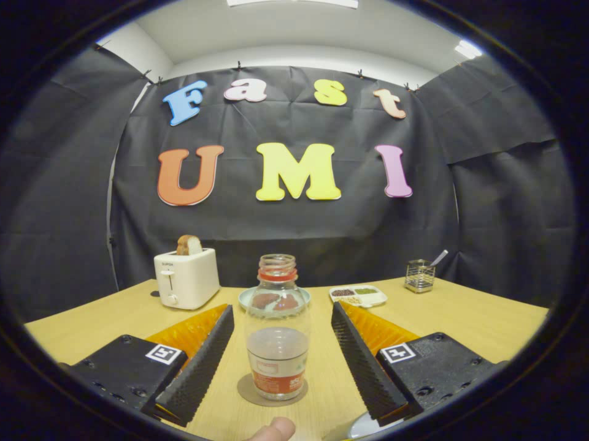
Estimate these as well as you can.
Tell me the distance from the viewpoint to the divided snack dish near (x=358, y=294). [centimeters] Round it.
Answer:
Seen from the camera, the divided snack dish near (x=358, y=294) lies at a depth of 52 cm.
Need depth of the white toaster near (x=186, y=278) from the camera. [centimeters] Round it.
Answer:
Looking through the camera, the white toaster near (x=186, y=278) is about 41 cm away.
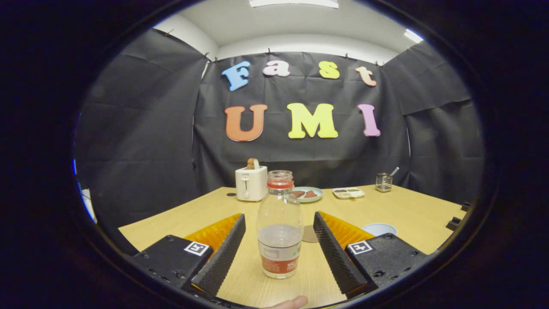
Tell me the distance from the viewpoint to the bottle near (x=279, y=223). [centimeters] Round it.
Answer:
Seen from the camera, the bottle near (x=279, y=223) lies at a depth of 14 cm.
Need depth of the point at (x=365, y=219) from the camera. [centimeters] Round it.
Answer:
Looking through the camera, the point at (x=365, y=219) is about 33 cm away.
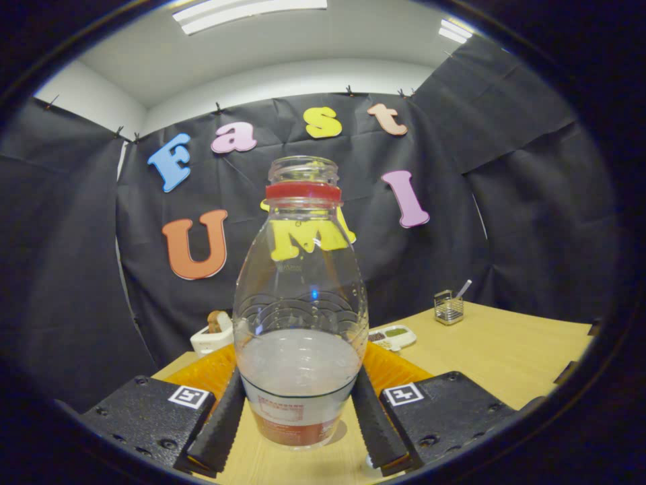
Tell me the distance from the viewpoint to the white holder near (x=209, y=337). [centimeters] Round it.
Answer:
Seen from the camera, the white holder near (x=209, y=337) lies at a depth of 46 cm.
Need depth of the point at (x=262, y=92) from the camera. [centimeters] Round it.
Answer:
Looking through the camera, the point at (x=262, y=92) is about 105 cm away.
